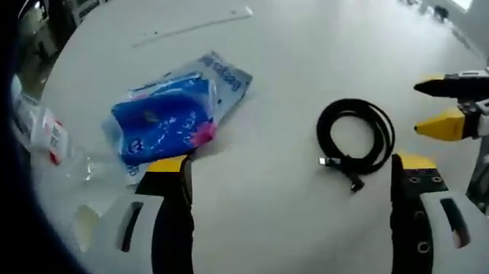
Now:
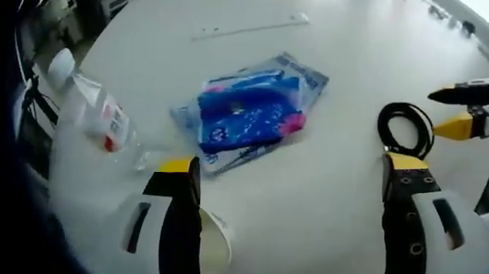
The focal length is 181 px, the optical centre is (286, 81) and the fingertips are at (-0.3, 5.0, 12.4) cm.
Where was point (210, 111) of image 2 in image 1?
[128, 122]
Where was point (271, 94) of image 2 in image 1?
[183, 100]
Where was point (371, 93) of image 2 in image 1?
[313, 89]
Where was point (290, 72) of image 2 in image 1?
[208, 74]
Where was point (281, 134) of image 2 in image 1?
[194, 145]
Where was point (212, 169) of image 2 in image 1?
[133, 182]
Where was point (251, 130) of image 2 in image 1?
[164, 141]
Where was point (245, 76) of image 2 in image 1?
[166, 81]
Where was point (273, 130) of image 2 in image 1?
[184, 141]
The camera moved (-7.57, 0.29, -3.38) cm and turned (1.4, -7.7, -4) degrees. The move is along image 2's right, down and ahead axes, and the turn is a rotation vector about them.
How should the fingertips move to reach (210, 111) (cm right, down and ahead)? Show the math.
In image 1: (128, 122)
Lens distortion: too large to triangulate
Depth ≈ 20.2 cm
Right of the camera ≈ -9.0 cm
Down from the camera ≈ 3.6 cm
From the fingertips = (right, down, depth) − fingertips = (-9.0, 3.6, 20.2) − (-0.3, 5.0, 12.4) = (-8.7, -1.4, 7.8) cm
Would the fingertips close on that exact spot? no
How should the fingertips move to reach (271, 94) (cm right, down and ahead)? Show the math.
In image 1: (183, 100)
Lens distortion: too large to triangulate
Depth ≈ 23.3 cm
Right of the camera = (x − centre x) × depth / focal length = (271 − 286) × 23.3 / 181 = -1.9 cm
Down from the camera = (y − centre y) × depth / focal length = (94 − 81) × 23.3 / 181 = 1.7 cm
From the fingertips = (right, down, depth) − fingertips = (-1.9, 1.7, 23.3) − (-0.3, 5.0, 12.4) = (-1.6, -3.3, 10.9) cm
Would the fingertips close on that exact spot? no
